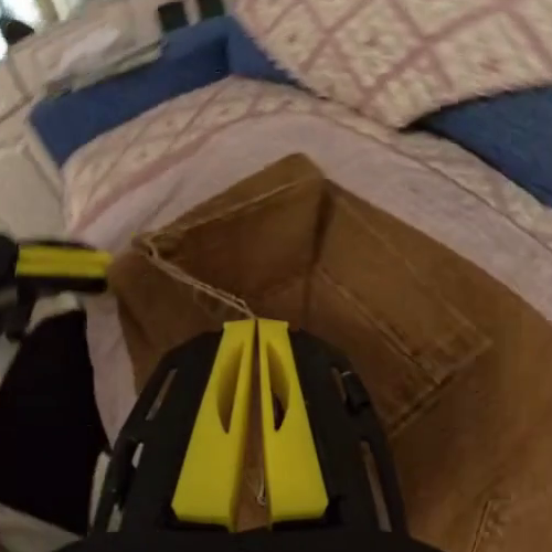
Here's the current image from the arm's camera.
If I'm looking through this camera, how far away is the spot at (239, 163)?

21.5 inches

I'd like to know the distance between the spot at (107, 332) and the spot at (312, 124).

21.7 inches

Estimate the camera's range to the spot at (171, 543).

1.6 inches

Is the distance from the camera to the spot at (386, 167) smaller than the distance from the camera to the spot at (392, 297)? Answer yes or no.

No

What's the camera's distance to the spot at (107, 332)?

14.6 inches

